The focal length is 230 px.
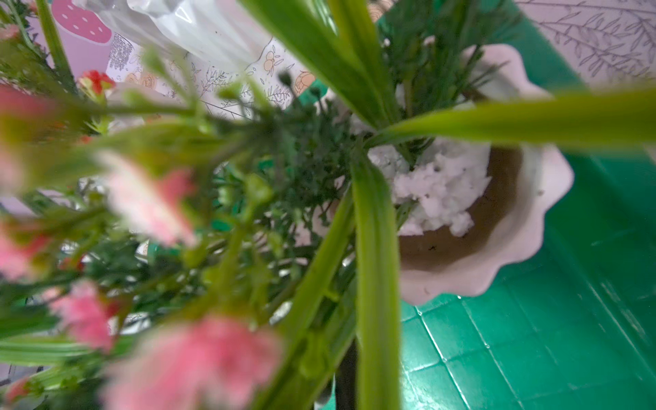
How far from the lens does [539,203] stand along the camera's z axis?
63 millimetres

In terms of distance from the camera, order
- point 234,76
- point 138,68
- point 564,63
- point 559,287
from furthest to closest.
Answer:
1. point 138,68
2. point 234,76
3. point 559,287
4. point 564,63

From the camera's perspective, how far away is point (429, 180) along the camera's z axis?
92 millimetres

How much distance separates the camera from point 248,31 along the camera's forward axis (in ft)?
0.628

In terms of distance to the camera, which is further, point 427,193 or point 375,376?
point 427,193

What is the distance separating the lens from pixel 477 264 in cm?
7.1

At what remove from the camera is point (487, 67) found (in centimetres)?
7.0

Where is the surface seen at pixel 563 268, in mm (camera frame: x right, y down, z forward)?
(127, 33, 121)

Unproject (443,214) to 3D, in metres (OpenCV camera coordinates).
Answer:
(0.047, 0.005, 0.091)

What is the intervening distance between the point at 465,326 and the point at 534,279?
45 millimetres

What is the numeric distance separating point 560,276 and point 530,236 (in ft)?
0.309

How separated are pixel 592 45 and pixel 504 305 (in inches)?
5.38

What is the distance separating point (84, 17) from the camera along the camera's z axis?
13.32 inches

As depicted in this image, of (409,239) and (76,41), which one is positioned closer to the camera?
(409,239)

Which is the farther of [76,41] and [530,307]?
[76,41]

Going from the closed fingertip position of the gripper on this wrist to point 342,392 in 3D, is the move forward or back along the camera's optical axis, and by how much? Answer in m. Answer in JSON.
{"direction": "back", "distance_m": 0.031}

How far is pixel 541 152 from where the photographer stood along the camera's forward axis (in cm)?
6.4

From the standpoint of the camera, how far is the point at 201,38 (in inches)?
7.16

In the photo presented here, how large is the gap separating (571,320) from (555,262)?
2.8cm

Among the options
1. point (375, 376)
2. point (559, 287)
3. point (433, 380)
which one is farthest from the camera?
point (433, 380)

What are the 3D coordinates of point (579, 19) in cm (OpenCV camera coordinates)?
(13.5, -9.0, 12.1)

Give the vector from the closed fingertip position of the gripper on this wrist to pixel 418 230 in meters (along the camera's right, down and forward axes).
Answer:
(0.039, -0.039, 0.001)

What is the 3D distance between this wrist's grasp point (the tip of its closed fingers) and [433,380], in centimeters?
10.1

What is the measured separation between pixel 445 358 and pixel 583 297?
7.8cm

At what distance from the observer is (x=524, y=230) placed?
6.4 cm

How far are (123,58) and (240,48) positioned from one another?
0.244 m

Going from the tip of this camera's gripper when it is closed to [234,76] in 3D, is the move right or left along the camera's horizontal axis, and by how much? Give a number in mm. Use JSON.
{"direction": "left", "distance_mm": 89}
